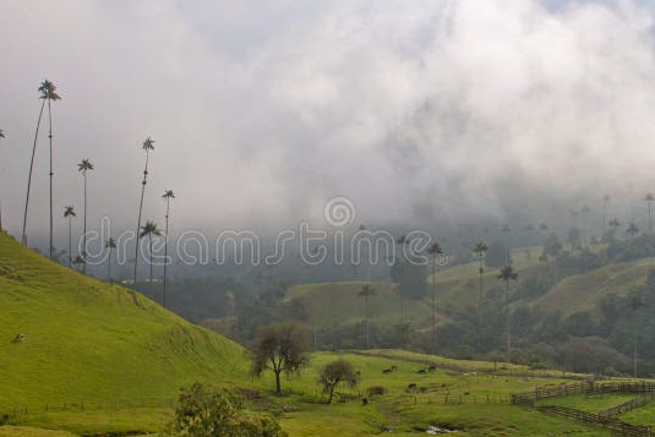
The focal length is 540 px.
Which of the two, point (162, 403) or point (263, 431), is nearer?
point (263, 431)

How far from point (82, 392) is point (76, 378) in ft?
12.1

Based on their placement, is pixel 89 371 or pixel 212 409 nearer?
pixel 212 409

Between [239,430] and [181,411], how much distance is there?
4499 mm

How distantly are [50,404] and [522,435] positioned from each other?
188 feet

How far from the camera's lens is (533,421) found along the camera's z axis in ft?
247

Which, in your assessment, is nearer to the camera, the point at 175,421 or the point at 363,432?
the point at 175,421

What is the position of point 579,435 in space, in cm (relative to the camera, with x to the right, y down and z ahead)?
(2971, 2603, 6794)

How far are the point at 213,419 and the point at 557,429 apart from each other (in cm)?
5133

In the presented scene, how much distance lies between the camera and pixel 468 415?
79185mm

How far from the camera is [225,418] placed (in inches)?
1491

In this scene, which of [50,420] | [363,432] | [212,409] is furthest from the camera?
[363,432]

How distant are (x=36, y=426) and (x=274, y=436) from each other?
2797cm

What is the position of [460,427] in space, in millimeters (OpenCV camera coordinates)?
(17483, 28139, 74131)

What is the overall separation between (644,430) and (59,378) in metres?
72.0

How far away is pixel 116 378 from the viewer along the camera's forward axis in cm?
7473

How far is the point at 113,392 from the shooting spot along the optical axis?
230 ft

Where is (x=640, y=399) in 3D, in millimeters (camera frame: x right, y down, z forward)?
(44859, 26459, 83653)

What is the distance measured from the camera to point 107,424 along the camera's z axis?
180 feet

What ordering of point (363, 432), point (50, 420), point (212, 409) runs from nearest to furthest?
1. point (212, 409)
2. point (50, 420)
3. point (363, 432)

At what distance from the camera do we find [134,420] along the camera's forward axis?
57855 mm

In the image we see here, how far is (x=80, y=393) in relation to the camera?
66119 mm

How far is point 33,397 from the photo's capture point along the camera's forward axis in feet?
198
